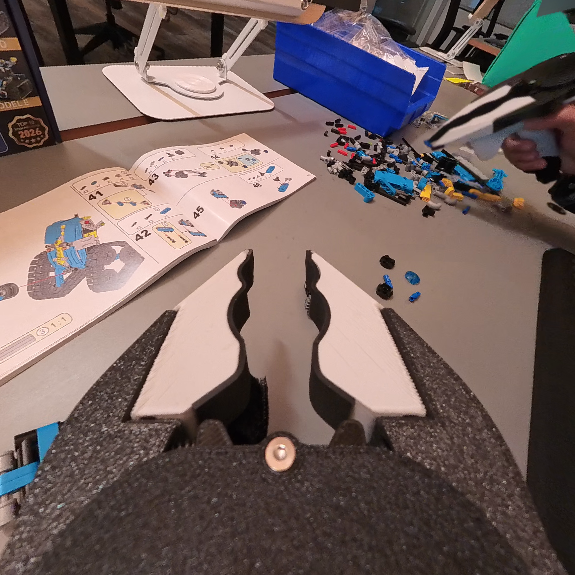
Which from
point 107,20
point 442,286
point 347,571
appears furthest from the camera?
point 107,20

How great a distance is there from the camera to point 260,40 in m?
2.707

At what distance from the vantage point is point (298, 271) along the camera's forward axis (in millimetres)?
252

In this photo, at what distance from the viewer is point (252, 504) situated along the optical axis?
4.6cm

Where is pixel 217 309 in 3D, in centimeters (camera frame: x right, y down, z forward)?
(-2.4, 0.7, 9.3)

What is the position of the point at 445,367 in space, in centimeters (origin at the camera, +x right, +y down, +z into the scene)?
(4.3, 2.2, 7.5)

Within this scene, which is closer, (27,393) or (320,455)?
(320,455)

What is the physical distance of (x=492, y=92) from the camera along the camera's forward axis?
33.9 centimetres

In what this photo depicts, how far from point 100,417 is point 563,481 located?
0.270 meters

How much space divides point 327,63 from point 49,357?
0.572 metres

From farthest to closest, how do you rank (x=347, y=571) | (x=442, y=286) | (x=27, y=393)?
(x=442, y=286)
(x=27, y=393)
(x=347, y=571)

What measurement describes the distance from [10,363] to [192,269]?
12.1cm

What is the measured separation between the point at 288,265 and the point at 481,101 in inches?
13.40

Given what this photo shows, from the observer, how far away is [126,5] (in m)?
2.289

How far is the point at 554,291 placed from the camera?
0.313 meters

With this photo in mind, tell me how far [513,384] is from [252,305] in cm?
23.3

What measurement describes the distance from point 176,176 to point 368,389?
0.273 metres

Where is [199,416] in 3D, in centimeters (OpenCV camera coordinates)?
(-2.1, 3.0, 6.4)

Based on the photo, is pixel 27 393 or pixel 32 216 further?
pixel 32 216

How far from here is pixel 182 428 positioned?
6.2 cm

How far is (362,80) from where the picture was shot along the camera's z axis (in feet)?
1.471

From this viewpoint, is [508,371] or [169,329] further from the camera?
[508,371]

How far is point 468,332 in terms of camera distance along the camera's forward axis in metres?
0.260
